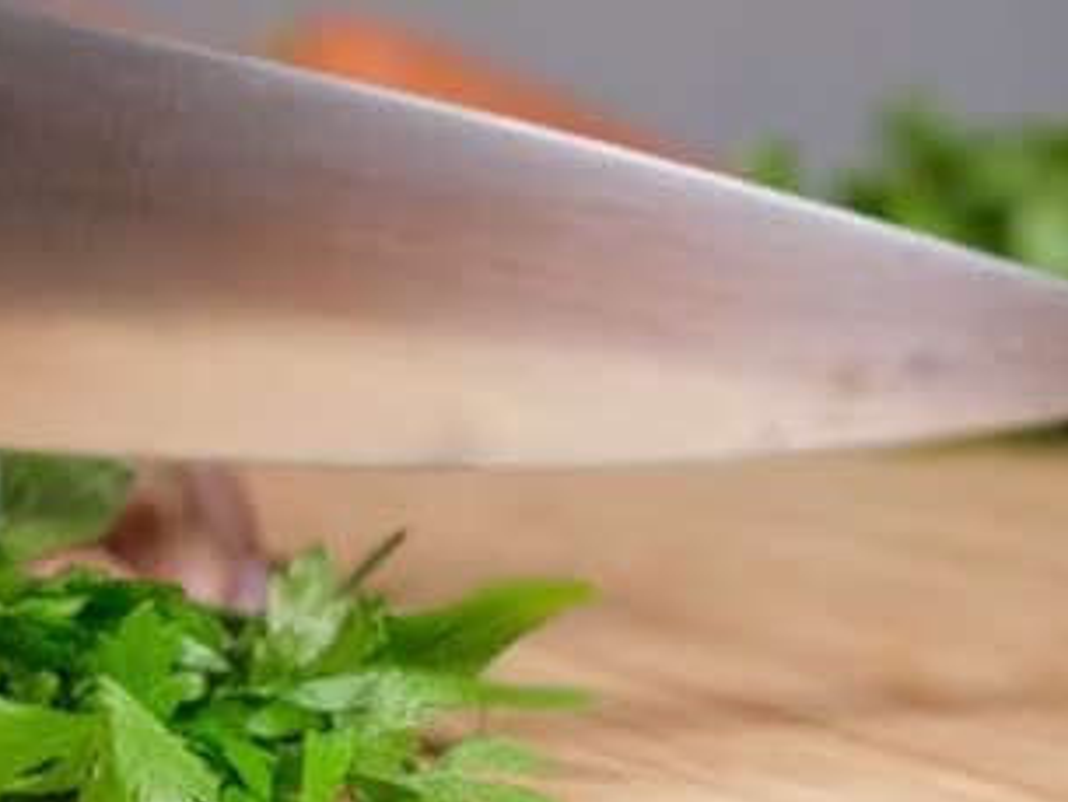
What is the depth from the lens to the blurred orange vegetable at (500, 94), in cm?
49.9
